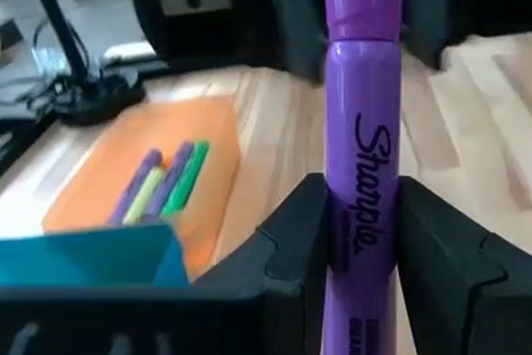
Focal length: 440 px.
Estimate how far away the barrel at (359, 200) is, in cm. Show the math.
Real size ~ 1.3 cm
Endpoints: (331, 200), (395, 201)
Size in pixels = sqrt((395 - 331)**2 + (201 - 200)**2) = 64 px
Distance = focal length * real size / size in pixels = 440 * 1.3 / 64 = 8.9 cm
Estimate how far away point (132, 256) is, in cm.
33.1
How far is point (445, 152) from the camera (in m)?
0.432
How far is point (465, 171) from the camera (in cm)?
40.4
